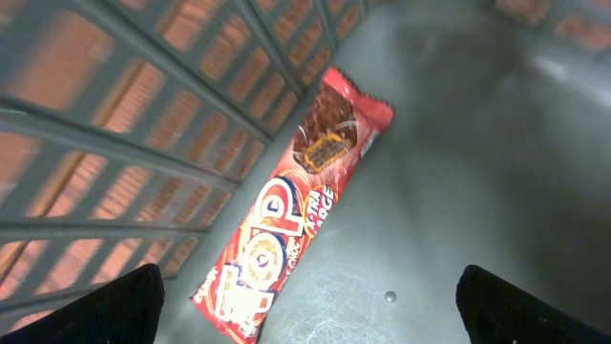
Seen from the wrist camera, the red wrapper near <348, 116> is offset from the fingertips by 1.0 in right.
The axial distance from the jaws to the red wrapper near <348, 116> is 4.6 in.
